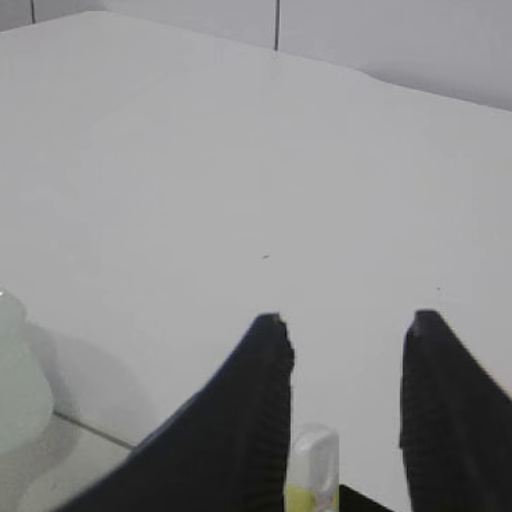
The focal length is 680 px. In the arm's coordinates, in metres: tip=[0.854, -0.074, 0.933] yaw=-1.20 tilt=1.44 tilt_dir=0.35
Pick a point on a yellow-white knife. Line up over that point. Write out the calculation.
Yellow-white knife: at (316, 479)
Going straight down, the gripper lands: below the picture
Error right in the picture: about 0.001 m
Error up in the picture: about 0.018 m
Picture right, in the arm's axes = (cos(yaw), sin(yaw)) = (cos(-1.20), sin(-1.20)) = (0.362, -0.932)
Picture up, in the arm's axes = (-sin(yaw), cos(yaw)) = (0.932, 0.362)
Move = error right * picture right + error up * picture up = 0.001 * (0.362, -0.932) + 0.018 * (0.932, 0.362) = (0.017, 0.006) m
New position = tip + move = (0.854, -0.074) + (0.017, 0.006) = (0.871, -0.068) m
Distance to move = sqrt(0.017^2 + 0.006^2) = 0.018 m
Lined up to begin with (within 0.02 m)? 0.018 < 0.02, so yes
